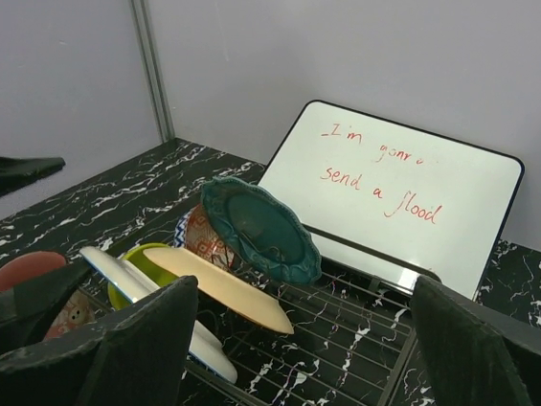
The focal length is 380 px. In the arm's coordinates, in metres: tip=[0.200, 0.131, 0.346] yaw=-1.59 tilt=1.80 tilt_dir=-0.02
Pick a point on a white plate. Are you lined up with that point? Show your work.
White plate: at (130, 281)
Going straight down, the gripper lands: below the picture
Offset right in the picture ≈ -0.141 m
Offset up in the picture ≈ 0.116 m
Picture right, in the arm's axes = (cos(yaw), sin(yaw)) = (cos(-1.59), sin(-1.59)) = (-0.019, -1.000)
Picture up, in the arm's axes = (-sin(yaw), cos(yaw)) = (1.000, -0.019)
Move = offset right · picture right + offset up · picture up = -0.141 · (-0.019, -1.000) + 0.116 · (1.000, -0.019) = (0.119, 0.139) m
New position = tip + move = (0.200, 0.131) + (0.119, 0.139) = (0.319, 0.270) m
Distance to move = √(0.119² + 0.139²) = 0.183 m
Lined up (within 0.02 m)? 0.183 ≥ 0.02, so no
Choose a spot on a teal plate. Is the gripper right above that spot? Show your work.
Teal plate: at (264, 232)
Going straight down, the gripper lands: below the picture
Offset right in the picture ≈ -0.054 m
Offset up in the picture ≈ 0.331 m
Picture right, in the arm's axes = (cos(yaw), sin(yaw)) = (cos(-1.59), sin(-1.59)) = (-0.019, -1.000)
Picture up, in the arm's axes = (-sin(yaw), cos(yaw)) = (1.000, -0.019)
Move = offset right · picture right + offset up · picture up = -0.054 · (-0.019, -1.000) + 0.331 · (1.000, -0.019) = (0.332, 0.048) m
New position = tip + move = (0.200, 0.131) + (0.332, 0.048) = (0.532, 0.179) m
Distance to move = √(0.332² + 0.048²) = 0.335 m
Lined up (within 0.02 m)? 0.335 ≥ 0.02, so no
